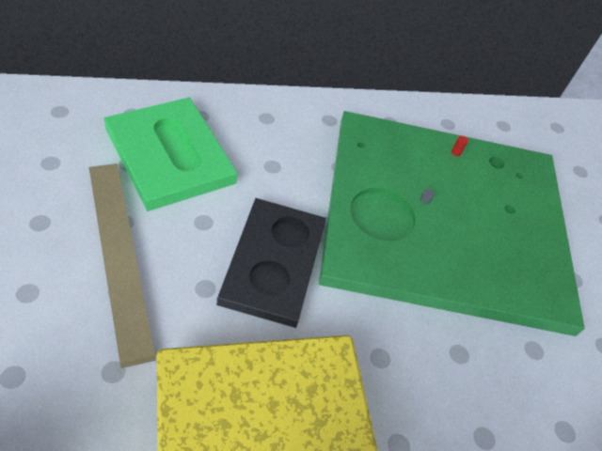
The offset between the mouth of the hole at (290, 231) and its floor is 0.6 cm.
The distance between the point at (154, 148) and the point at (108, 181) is 3.8 cm.
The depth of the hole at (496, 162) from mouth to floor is 0.8 cm.
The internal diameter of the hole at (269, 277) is 2.4 cm.
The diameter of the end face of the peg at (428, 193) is 0.8 cm.
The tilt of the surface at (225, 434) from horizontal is 0°.
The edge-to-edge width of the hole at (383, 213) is 4.4 cm.
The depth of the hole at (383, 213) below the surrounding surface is 0.5 cm.
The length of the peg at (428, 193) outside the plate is 0.6 cm.
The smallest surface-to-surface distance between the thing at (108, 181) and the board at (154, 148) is 0.5 cm.
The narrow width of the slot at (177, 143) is 1.9 cm.
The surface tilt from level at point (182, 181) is 0°.
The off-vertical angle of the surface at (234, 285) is 90°.
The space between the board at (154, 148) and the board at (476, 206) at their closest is 6.5 cm.
